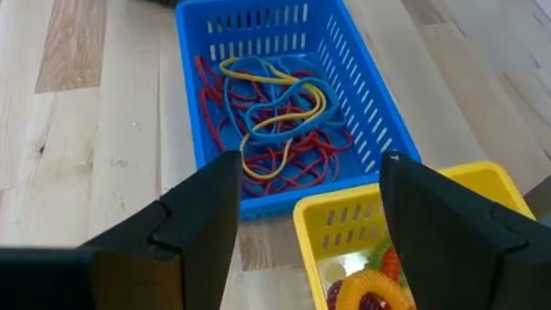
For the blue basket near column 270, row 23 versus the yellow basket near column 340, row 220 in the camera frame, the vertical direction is up.
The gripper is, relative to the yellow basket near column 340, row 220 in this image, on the left.
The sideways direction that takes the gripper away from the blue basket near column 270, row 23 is right.
